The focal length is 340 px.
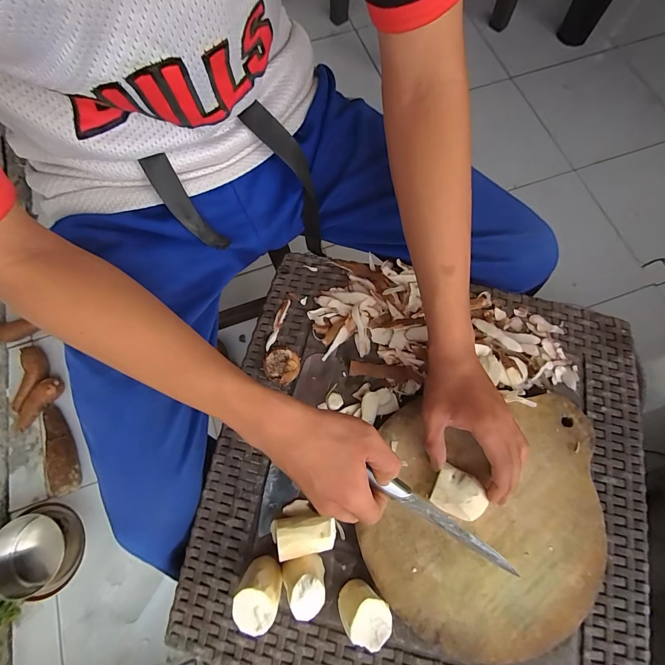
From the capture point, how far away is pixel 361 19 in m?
1.208

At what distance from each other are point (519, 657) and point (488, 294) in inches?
14.07

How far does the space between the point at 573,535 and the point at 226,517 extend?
13.44 inches

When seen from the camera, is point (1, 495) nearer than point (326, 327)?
No

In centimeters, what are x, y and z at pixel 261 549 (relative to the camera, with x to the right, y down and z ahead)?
(-7.1, 21.9, 33.7)

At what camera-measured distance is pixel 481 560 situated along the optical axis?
1.031 ft

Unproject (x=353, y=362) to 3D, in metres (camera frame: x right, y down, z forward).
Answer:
(0.024, 0.036, 0.400)

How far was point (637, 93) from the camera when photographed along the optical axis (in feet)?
4.104

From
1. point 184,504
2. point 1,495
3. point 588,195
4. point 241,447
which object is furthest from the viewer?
point 588,195

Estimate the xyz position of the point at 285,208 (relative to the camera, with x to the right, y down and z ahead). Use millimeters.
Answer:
(-53, -137, 384)

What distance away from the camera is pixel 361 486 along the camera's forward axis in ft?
0.839

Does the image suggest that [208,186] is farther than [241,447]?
No

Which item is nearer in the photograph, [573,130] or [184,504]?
[184,504]

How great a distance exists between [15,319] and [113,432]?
2.813 feet

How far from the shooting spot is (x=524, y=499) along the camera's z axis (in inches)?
13.09

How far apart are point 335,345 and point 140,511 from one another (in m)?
0.256

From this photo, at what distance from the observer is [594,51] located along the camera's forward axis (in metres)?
1.376

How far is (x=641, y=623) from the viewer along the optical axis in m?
0.310

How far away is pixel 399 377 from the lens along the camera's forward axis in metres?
0.389

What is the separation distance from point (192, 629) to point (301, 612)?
0.123 meters

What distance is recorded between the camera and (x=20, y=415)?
791 millimetres

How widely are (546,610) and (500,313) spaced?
29.8 cm

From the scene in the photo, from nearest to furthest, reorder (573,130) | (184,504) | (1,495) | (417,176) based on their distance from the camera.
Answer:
(417,176), (184,504), (1,495), (573,130)
